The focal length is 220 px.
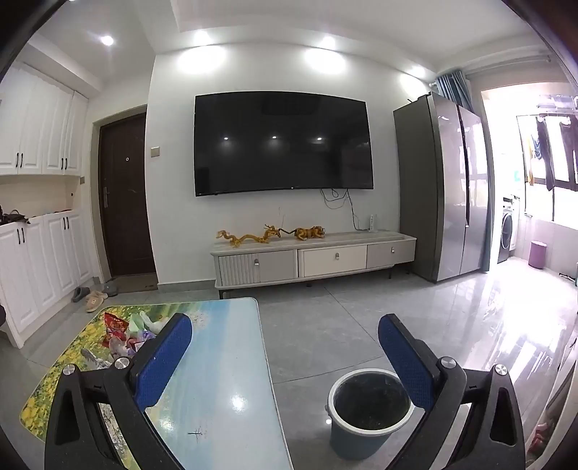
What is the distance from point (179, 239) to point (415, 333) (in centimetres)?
190.6

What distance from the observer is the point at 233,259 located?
158.2 cm

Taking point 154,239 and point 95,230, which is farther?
point 95,230

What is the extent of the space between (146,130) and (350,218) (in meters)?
2.073

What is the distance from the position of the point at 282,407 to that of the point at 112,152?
305.6 centimetres

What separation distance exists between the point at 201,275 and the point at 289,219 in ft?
3.016

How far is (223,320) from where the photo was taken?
0.570m

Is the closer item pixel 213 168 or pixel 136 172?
pixel 213 168

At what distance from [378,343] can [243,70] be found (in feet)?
7.753

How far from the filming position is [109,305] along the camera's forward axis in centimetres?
152.6

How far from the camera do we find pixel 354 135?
1771 mm

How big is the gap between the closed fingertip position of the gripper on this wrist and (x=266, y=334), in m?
1.211

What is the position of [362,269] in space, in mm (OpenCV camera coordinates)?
(670, 153, 1844)

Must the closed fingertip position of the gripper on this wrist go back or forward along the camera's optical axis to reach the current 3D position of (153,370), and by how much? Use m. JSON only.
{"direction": "back", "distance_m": 0.059}

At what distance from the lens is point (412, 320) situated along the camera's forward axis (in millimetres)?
1238

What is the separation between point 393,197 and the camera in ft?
6.818

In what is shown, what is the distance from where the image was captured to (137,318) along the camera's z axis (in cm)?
43.9

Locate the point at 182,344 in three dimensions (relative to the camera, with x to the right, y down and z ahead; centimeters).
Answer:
(-5.3, 4.7, 9.8)

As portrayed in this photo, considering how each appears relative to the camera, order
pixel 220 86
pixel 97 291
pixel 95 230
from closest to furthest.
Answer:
pixel 220 86 < pixel 97 291 < pixel 95 230

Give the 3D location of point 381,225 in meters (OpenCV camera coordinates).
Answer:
(0.985, -0.271, 2.120)

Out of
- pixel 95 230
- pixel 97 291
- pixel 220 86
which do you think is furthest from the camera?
pixel 95 230

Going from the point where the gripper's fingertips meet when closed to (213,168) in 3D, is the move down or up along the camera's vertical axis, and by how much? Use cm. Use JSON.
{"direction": "up", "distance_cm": 69.6}

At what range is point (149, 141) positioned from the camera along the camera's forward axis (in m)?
1.510

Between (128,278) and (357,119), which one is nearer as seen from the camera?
(357,119)

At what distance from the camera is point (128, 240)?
2217mm

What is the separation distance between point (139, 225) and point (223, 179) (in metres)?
1.373

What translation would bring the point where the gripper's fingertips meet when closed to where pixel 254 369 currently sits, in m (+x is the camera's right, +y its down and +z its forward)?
(-0.063, 0.195, 0.262)
